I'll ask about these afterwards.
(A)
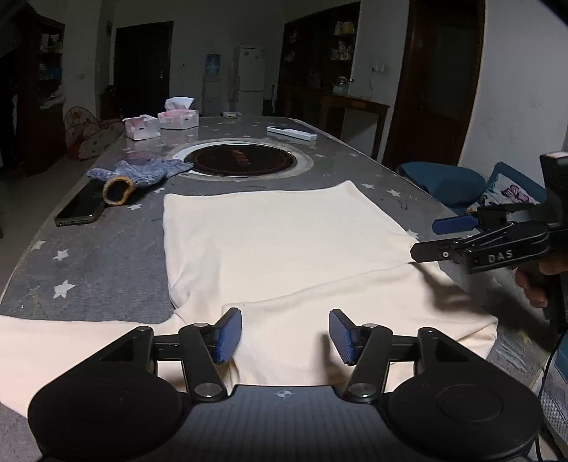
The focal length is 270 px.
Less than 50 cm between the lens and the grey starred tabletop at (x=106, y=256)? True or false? true
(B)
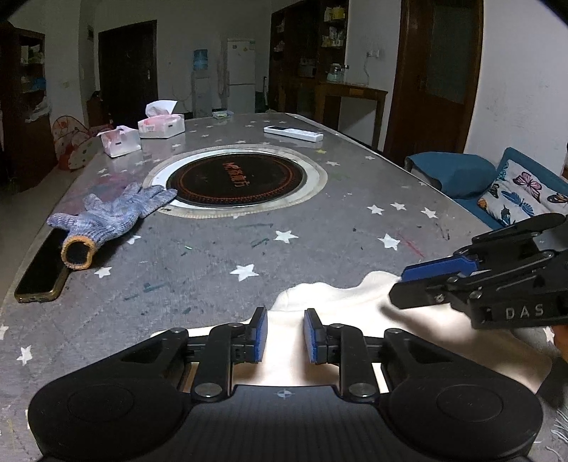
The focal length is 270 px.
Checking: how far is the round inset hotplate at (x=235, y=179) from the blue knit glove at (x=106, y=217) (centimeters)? The straight-line distance between the round inset hotplate at (x=235, y=179) and the blue knit glove at (x=106, y=217) is 21.3 cm.
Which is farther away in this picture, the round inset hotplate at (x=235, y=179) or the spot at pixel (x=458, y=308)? Ranking the round inset hotplate at (x=235, y=179) and the spot at pixel (x=458, y=308) by depth, the farther comes out as the round inset hotplate at (x=235, y=179).
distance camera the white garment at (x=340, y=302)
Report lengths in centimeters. The white garment at (x=340, y=302) is at a depth of 18.9 cm.
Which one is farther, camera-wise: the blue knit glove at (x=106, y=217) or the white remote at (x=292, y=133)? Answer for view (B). Checking the blue knit glove at (x=106, y=217) against the white remote at (x=292, y=133), the farther from the camera turns out to be the white remote.
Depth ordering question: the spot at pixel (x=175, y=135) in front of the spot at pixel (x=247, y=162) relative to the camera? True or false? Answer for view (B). false
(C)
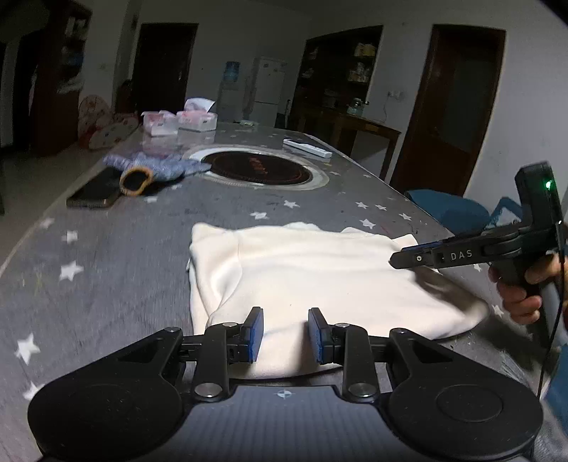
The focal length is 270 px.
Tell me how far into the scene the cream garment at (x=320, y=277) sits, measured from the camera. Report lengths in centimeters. The cream garment at (x=320, y=277) appears at a camera distance of 22.2 cm.
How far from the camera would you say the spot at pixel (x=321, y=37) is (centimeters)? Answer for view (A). Seen from the camera, the spot at pixel (x=321, y=37) lies at a depth of 298.5 cm.
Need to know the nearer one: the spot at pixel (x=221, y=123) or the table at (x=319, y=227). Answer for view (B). In the comparison between the spot at pixel (x=221, y=123) and the table at (x=319, y=227), the closer to the camera is the table at (x=319, y=227).
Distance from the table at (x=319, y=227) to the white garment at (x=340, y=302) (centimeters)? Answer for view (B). From the white garment at (x=340, y=302) to the table at (x=319, y=227) it is 13.3 cm.
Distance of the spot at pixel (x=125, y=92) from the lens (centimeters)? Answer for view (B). Relative to the camera, the spot at pixel (x=125, y=92) sits at a depth of 328.0 cm.
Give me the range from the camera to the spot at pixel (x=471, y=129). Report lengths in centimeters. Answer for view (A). The camera depth at the spot at pixel (x=471, y=129) is 146.5 cm.
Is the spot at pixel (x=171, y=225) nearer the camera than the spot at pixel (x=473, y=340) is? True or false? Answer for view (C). false
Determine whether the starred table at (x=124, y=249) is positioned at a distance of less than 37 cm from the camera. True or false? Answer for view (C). true
